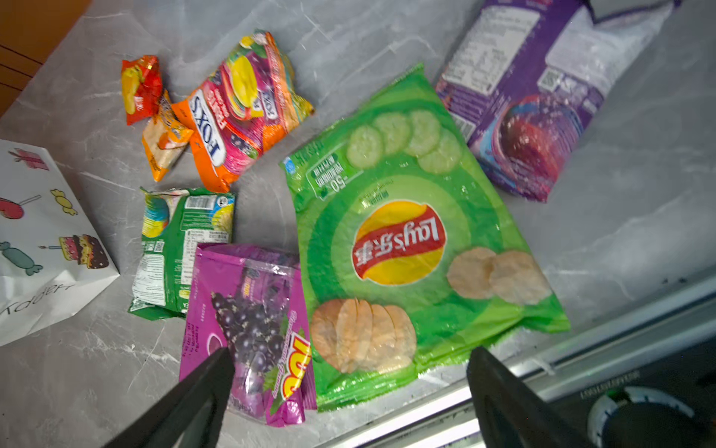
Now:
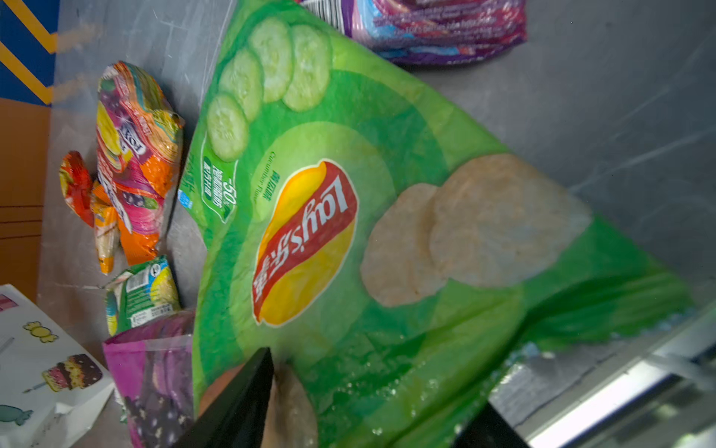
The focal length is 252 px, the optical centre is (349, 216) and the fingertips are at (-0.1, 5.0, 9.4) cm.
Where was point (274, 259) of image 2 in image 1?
[378, 246]
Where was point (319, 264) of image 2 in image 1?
[418, 262]
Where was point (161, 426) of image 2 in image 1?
[248, 321]
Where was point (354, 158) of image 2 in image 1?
[449, 214]
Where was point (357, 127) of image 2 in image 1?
[458, 200]
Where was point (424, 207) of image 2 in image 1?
[487, 260]
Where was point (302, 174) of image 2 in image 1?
[406, 203]
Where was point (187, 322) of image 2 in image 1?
[280, 257]
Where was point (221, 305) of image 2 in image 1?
[325, 258]
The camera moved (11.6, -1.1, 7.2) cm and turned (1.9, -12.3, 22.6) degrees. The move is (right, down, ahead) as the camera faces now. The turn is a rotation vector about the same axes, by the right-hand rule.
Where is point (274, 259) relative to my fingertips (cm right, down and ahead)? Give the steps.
In image 1: (378, 246)
Lens distortion: small
Without the rotation = (378, 246) rotated by (-1.9, 12.3, -22.6) degrees = (446, 231)
Parallax in x = 446 - 274 = 172 px
Pixels from centre = 446 - 349 = 97 px
Depth = (focal length * move right - pixels from centre * move ahead) / parallax = (252 * 11.6 - 97 * 7.2) / 172 = (2923.2 - 698.4) / 172 = 2224.8 / 172 = 12.9 cm
Right of the camera: about -3.8 cm
Down from the camera: about 2.0 cm
From the fingertips = (right, down, depth) - fingertips = (-3.8, 2.0, 12.9) - (-0.1, 5.0, 9.4) = (-3.7, -3.0, 3.5) cm
Would the fingertips close on that exact spot? no
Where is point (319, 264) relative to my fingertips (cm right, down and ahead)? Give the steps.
In image 1: (418, 262)
Lens distortion: small
Without the rotation = (418, 262) rotated by (-1.9, 12.3, -22.6) degrees = (496, 231)
Parallax in x = 496 - 319 = 177 px
Pixels from centre = 496 - 349 = 147 px
Depth = (focal length * move right - pixels from centre * move ahead) / parallax = (252 * 11.6 - 147 * 7.2) / 177 = (2923.2 - 1058.4) / 177 = 1864.8 / 177 = 10.5 cm
Right of the camera = (x - centre x) * depth / focal length = (319 - 349) * 10.5 / 252 = -1.2 cm
Down from the camera = (y - centre y) * depth / focal length = (264 - 216) * 10.5 / 252 = 2.0 cm
From the fingertips = (right, down, depth) - fingertips = (-1.2, 2.0, 10.5) - (-0.1, 5.0, 9.4) = (-1.1, -3.0, 1.1) cm
Would the fingertips close on that exact spot? no
